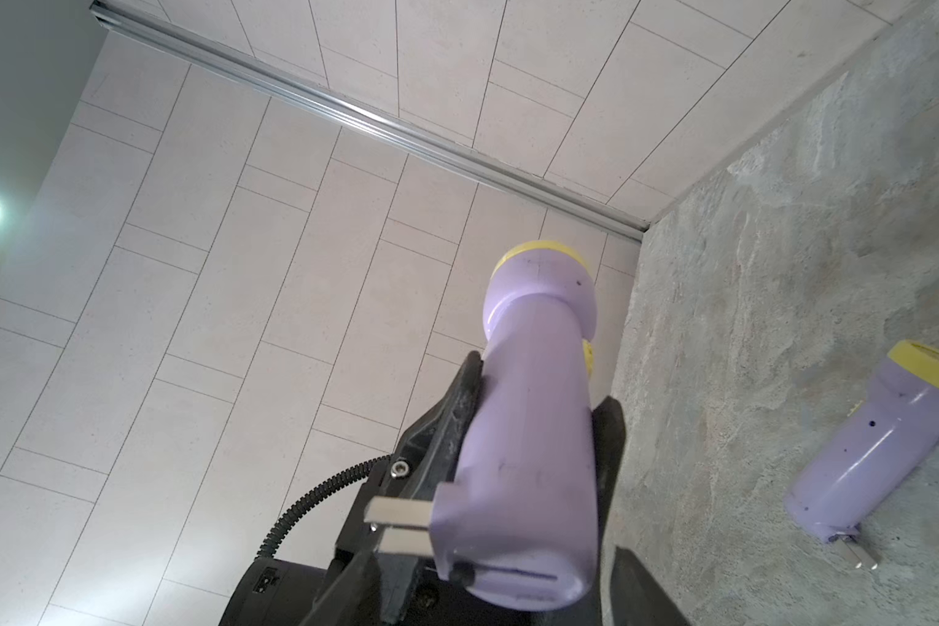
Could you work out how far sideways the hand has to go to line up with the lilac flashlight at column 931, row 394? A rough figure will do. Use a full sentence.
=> Lining my fingers up with the lilac flashlight at column 931, row 394 takes a sideways move of 23 centimeters right.
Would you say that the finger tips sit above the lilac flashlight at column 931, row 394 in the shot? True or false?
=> False.
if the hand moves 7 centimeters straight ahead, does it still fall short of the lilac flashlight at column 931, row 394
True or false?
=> true
